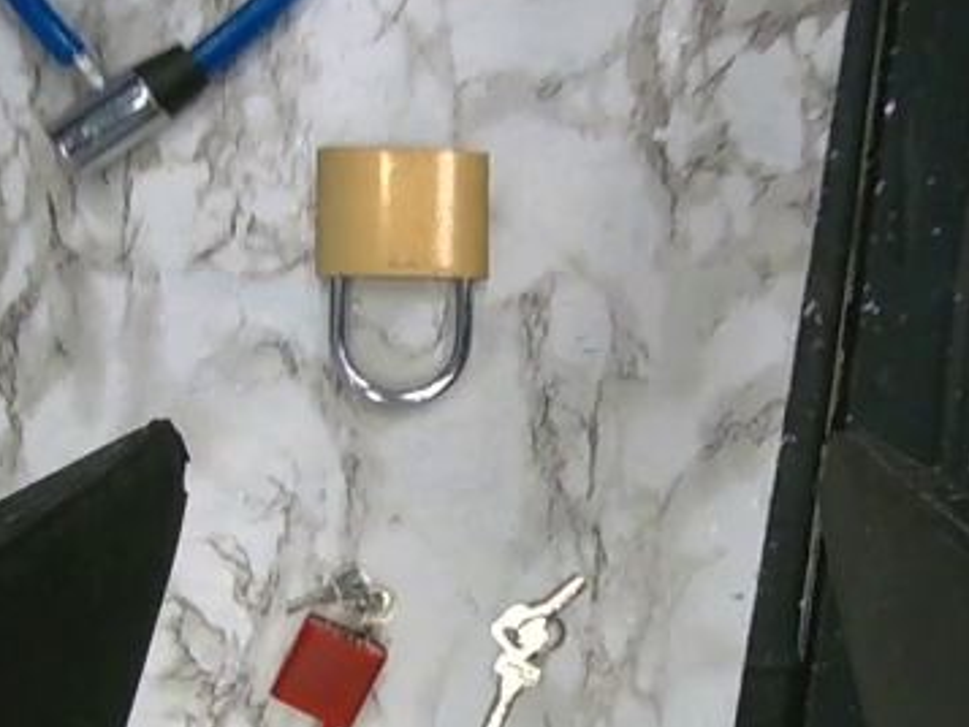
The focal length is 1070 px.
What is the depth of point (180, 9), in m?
0.419
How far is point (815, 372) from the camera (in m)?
0.452
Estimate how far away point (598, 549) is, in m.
0.426
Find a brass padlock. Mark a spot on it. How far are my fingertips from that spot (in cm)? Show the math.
Where the fingertips would meet: at (501, 462), depth: about 14.9 cm
Brass padlock: at (405, 212), depth: about 40.6 cm
Ahead = object depth - fingertip depth = 40.6 - 14.9 = 25.7 cm
Right of the fingertips: about -4.8 cm
Down from the fingertips: about -6.2 cm
Total distance = sqrt(ahead^2 + right^2 + down^2) = sqrt(25.7^2 + (-4.8)^2 + (-6.2)^2) = 26.9 cm
